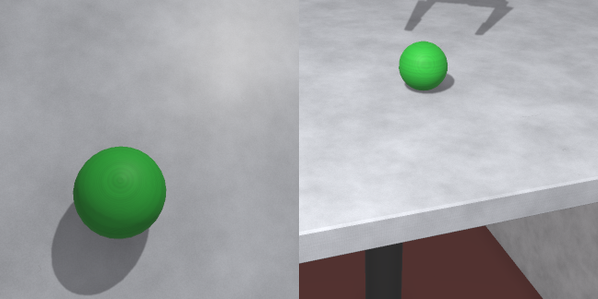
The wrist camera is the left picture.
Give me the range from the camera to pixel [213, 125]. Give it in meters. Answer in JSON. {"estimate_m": 0.312}
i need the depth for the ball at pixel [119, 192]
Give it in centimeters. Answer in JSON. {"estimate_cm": 23.3}
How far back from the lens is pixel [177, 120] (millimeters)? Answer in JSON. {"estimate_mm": 311}
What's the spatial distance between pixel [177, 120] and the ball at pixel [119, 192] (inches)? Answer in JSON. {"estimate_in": 3.9}
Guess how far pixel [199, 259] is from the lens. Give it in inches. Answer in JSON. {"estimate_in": 11.0}
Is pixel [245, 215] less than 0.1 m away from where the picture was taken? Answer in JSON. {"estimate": false}
